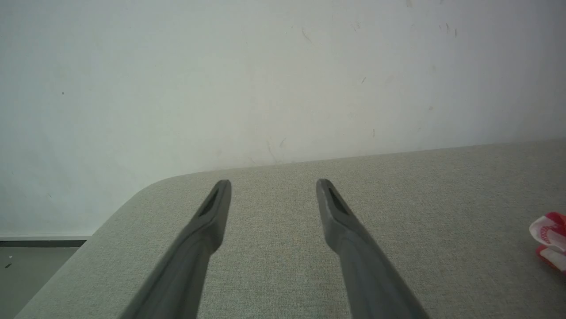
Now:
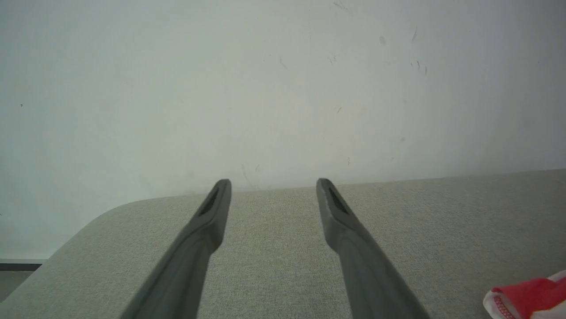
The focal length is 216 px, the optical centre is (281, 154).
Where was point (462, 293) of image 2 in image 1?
[492, 244]
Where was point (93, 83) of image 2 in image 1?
[125, 66]
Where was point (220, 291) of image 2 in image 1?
[256, 244]
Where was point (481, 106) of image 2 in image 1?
[516, 70]
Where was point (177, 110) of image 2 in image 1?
[204, 88]
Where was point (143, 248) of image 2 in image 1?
[182, 213]
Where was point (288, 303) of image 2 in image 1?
[320, 252]
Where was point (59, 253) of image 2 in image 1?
[108, 220]
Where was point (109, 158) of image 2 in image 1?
[144, 137]
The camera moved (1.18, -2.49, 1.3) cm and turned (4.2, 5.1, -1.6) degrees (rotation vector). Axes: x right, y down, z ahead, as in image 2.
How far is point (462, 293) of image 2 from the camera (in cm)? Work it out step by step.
Same point in image 1: (492, 244)
Lens distortion: too large to triangulate
Depth: about 19.1 cm
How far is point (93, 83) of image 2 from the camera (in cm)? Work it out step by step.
Same point in image 1: (125, 66)
Lens distortion: too large to triangulate
Depth: about 45.1 cm
